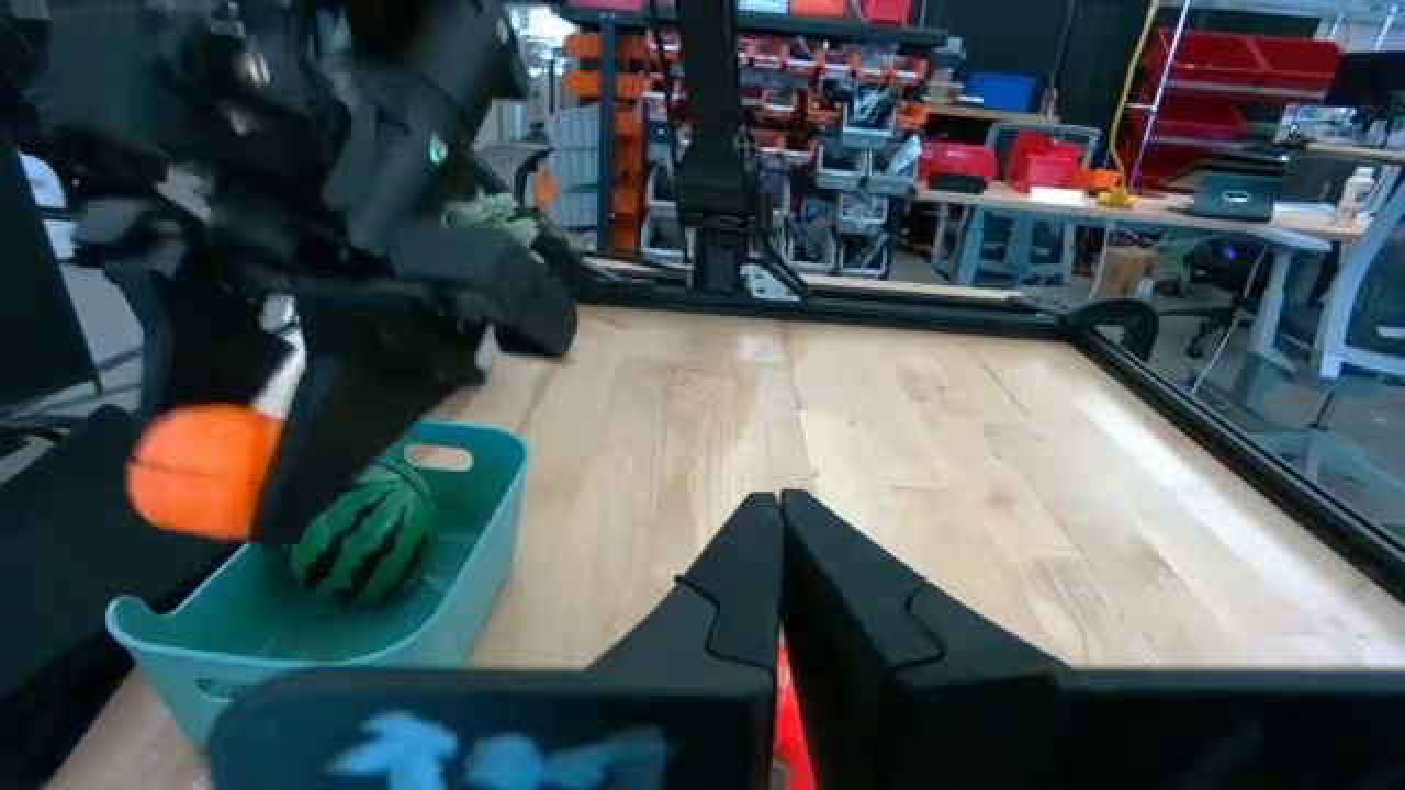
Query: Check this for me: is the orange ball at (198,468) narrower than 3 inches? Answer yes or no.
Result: Yes.
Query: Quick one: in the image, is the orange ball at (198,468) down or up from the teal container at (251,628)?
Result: Up.
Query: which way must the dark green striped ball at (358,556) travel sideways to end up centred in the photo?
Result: Right.
